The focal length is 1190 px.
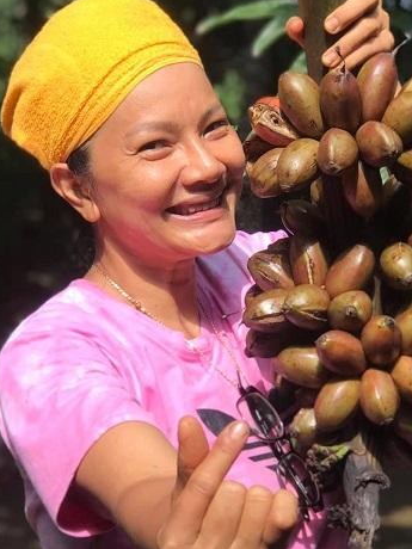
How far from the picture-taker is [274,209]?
1.85 m

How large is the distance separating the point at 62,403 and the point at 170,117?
1.44 feet

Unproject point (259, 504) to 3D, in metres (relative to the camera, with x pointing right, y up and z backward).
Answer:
(0.05, -0.21, -1.07)

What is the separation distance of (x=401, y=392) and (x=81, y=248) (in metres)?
0.67

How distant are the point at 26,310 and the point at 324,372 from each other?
9.83m

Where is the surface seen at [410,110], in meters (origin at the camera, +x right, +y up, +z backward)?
(0.24, 0.19, -1.43)

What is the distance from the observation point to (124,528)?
4.09 feet

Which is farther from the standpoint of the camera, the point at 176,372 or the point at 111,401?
the point at 176,372

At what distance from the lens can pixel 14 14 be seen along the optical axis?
12.9 m

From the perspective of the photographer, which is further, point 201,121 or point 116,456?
point 201,121

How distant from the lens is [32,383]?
57.6 inches

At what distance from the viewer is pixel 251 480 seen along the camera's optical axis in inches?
60.8

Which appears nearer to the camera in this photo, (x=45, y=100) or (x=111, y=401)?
(x=111, y=401)

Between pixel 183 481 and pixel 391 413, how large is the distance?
1.19 ft

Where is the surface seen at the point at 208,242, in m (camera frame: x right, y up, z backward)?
(0.00, 0.04, -1.61)

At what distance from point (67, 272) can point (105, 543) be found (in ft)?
30.3

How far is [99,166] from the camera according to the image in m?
1.64

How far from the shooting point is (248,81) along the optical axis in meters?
5.74

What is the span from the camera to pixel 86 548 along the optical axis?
158 centimetres

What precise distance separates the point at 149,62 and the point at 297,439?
21.5 inches

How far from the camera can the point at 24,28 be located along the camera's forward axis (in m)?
10.8
